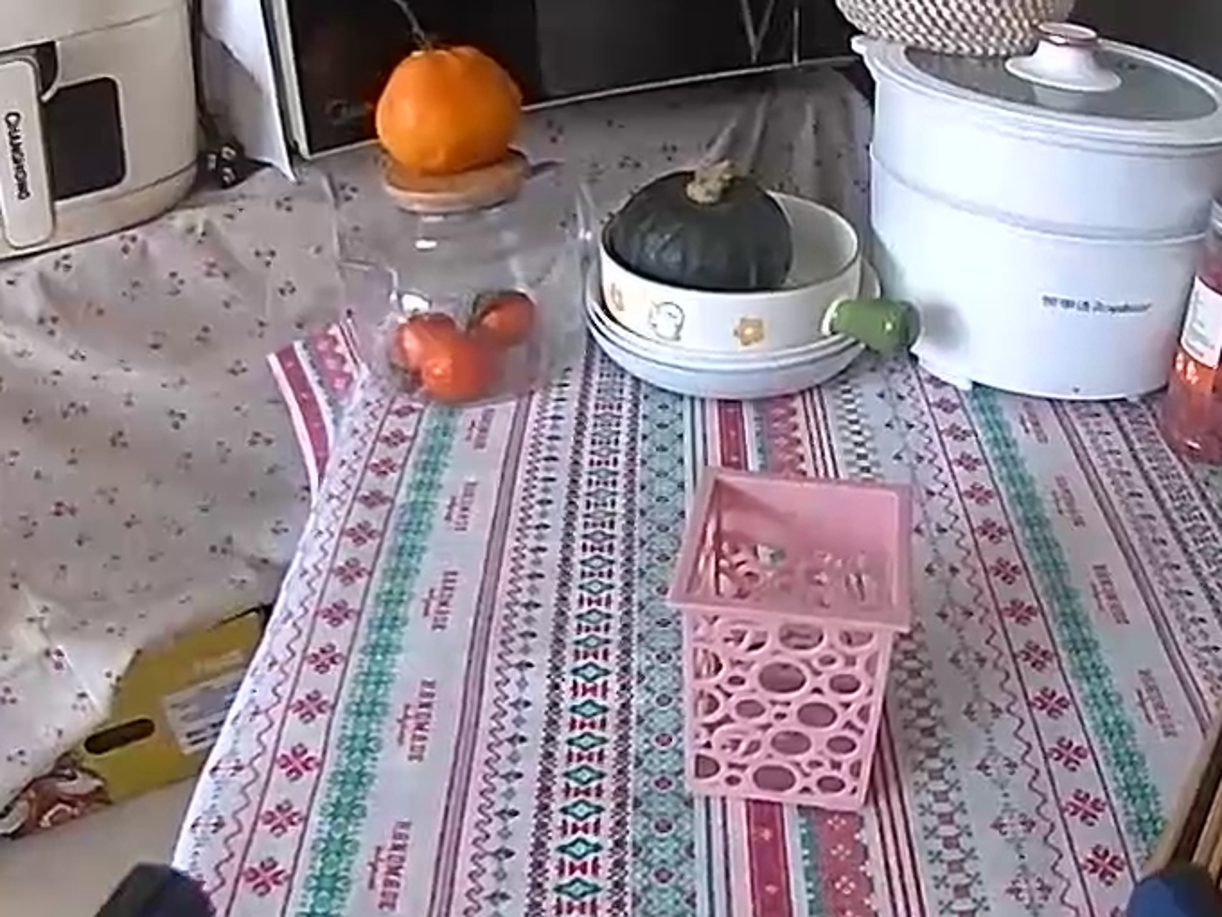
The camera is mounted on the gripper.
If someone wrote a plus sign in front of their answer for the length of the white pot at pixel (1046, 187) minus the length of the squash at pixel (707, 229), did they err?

no

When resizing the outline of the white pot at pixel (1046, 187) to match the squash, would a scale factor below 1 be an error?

no

